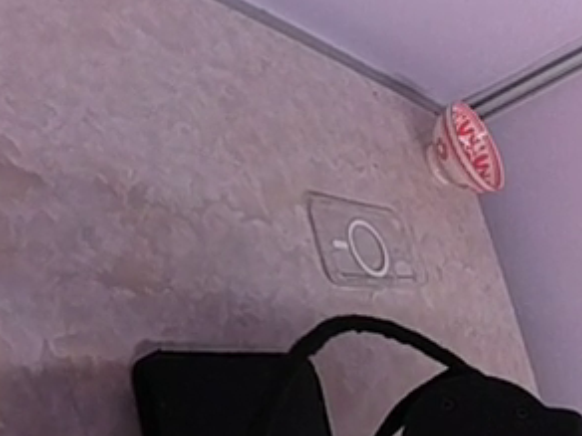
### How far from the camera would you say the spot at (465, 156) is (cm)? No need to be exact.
The depth is 76 cm.

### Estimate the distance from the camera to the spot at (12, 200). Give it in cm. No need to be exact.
Around 36 cm.

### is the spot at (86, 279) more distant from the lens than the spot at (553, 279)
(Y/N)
N.

